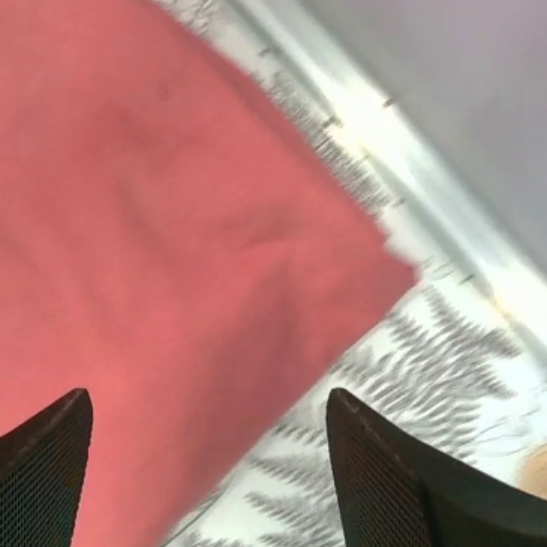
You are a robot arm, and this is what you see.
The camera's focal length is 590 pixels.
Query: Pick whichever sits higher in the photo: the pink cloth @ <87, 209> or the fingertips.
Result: the pink cloth @ <87, 209>
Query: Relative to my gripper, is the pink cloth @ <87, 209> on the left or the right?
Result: left
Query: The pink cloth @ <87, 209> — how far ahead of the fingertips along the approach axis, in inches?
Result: 4.3
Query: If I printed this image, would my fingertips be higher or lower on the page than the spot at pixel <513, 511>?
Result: higher
